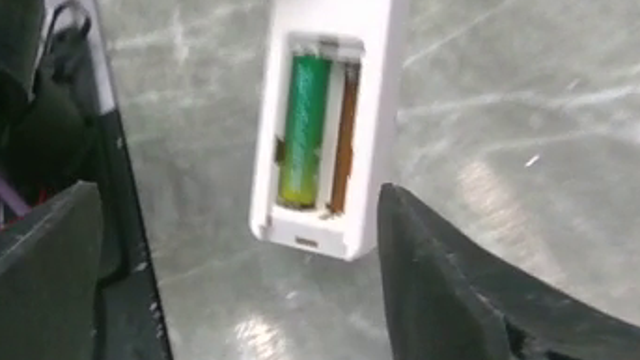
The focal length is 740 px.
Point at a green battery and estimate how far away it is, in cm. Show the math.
Position in the image: (308, 69)
Edge pixels: (296, 208), (312, 54)
Size in the image = sqrt((312 - 296)**2 + (208 - 54)**2) = 155 px
Actual size ~ 4.4 cm
Distance = focal length * actual size / size in the image = 740 * 4.4 / 155 = 21.0 cm
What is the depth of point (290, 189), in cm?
20.8
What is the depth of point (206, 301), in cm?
38.2
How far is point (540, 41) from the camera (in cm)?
40.4
